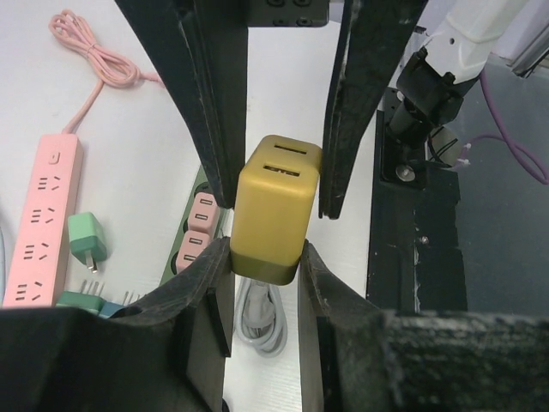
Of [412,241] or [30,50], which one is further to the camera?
[30,50]

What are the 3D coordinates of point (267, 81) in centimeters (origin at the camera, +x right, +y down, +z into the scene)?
(-1.8, -21.0, 55.3)

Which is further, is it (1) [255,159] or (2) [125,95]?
(2) [125,95]

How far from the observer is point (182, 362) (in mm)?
63

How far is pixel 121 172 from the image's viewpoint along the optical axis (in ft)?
1.43

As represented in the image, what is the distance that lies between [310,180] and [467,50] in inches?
14.21

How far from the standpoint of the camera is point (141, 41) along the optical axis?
94 mm

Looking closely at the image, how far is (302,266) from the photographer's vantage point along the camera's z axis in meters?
0.11

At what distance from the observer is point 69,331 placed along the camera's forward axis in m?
0.04

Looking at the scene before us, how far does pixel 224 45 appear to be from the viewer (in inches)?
4.37

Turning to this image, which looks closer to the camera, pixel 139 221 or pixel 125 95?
pixel 139 221

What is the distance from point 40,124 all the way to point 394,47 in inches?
20.12

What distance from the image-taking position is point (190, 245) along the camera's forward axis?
0.33 metres

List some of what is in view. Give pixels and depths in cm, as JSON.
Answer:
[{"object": "pink strip", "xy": [43, 224], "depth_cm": 36.2}]

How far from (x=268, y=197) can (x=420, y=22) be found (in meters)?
0.74

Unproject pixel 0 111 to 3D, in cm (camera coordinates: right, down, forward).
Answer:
(-37.6, -13.3, 44.9)

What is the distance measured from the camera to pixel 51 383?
0.03m

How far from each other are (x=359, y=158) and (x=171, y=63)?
0.44 m
